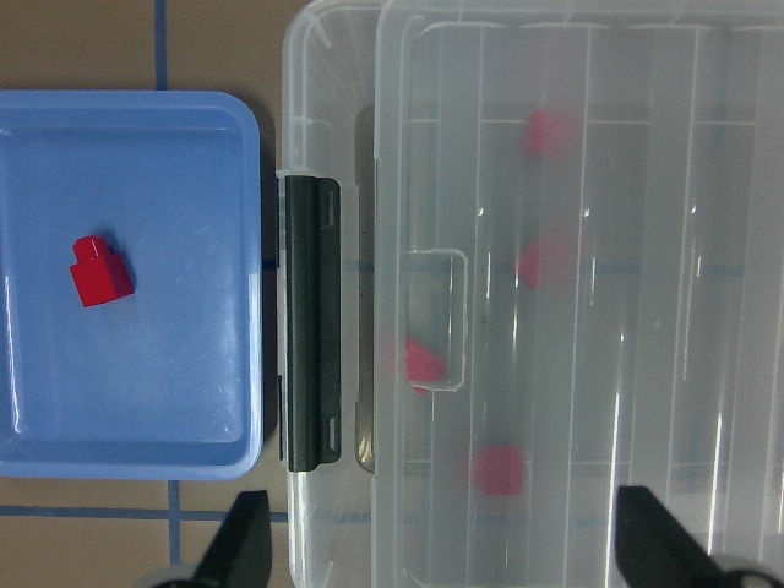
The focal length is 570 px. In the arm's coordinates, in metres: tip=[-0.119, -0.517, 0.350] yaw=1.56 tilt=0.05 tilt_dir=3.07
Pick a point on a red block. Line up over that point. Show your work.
Red block: pixel (99, 275)
Where the gripper would land: (411, 334)
Gap right in the picture ≈ -0.264 m
Gap up in the picture ≈ 0.060 m
Picture right, in the arm's axes = (cos(yaw), sin(yaw)) = (cos(1.56), sin(1.56)) = (0.011, 1.000)
Picture up, in the arm's axes = (-sin(yaw), cos(yaw)) = (-1.000, 0.011)
Move = gap right × picture right + gap up × picture up = -0.264 × (0.011, 1.000) + 0.060 × (-1.000, 0.011) = (-0.063, -0.263) m
Target = tip + move = (-0.119, -0.517) + (-0.063, -0.263) = (-0.182, -0.780) m
Length of the move = √((-0.063)² + (-0.263)²) = 0.270 m
Lined up before the move (within 0.02 m)? 0.270 ≥ 0.02, so no
